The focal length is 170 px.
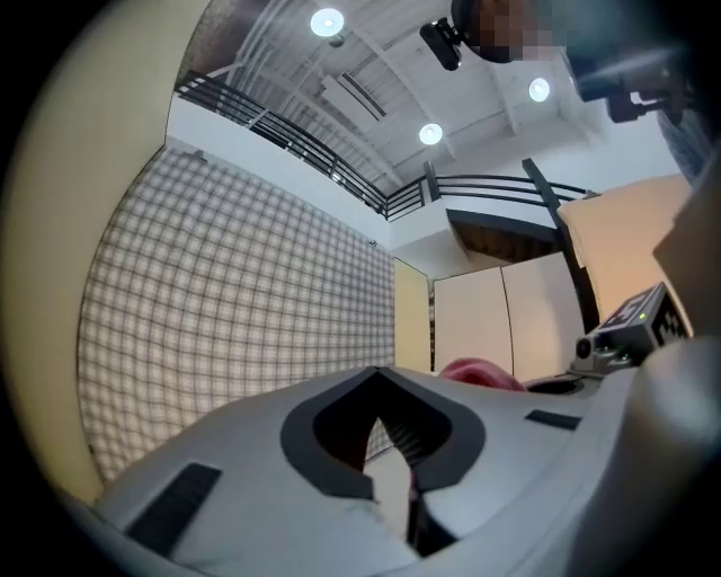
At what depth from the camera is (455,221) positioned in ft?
7.38

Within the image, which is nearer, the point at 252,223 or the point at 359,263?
the point at 252,223

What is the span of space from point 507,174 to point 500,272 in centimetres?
266.0

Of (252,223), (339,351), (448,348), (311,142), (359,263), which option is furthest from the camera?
(311,142)

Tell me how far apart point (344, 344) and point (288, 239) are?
0.70m

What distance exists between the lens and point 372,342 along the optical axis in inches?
47.10

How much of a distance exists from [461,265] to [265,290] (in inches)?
115.52

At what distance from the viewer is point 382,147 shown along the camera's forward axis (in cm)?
354.4

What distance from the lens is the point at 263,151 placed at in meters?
1.34

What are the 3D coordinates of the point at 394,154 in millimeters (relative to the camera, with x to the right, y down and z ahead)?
(635, -3394, 3711)

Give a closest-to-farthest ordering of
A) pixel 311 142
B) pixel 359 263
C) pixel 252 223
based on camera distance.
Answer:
pixel 252 223
pixel 359 263
pixel 311 142

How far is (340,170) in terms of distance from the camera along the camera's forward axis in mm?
2453

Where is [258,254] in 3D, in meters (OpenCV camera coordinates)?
(-0.551, -0.159, 0.742)

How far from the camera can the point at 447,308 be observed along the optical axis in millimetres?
1899

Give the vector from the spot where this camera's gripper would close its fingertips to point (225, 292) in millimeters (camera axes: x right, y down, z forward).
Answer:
(-638, -27, 500)

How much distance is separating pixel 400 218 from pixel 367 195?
0.71 m

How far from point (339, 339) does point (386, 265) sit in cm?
79.9

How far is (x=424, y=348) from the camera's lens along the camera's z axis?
5.588 ft

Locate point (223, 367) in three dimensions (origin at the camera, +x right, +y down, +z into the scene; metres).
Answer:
(-0.612, 0.342, 0.538)

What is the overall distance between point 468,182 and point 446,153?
2.27 metres

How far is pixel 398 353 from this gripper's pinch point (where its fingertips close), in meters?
1.40

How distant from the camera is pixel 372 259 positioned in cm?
137.7

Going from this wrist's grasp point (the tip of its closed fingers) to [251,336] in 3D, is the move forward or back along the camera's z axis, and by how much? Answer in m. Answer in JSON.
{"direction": "forward", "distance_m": 0.545}

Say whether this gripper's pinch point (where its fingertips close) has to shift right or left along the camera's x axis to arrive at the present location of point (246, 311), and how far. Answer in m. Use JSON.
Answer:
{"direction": "left", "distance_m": 0.565}

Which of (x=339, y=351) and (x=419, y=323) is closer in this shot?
(x=339, y=351)

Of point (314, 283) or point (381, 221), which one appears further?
point (381, 221)

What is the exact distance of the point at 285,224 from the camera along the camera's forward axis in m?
0.87
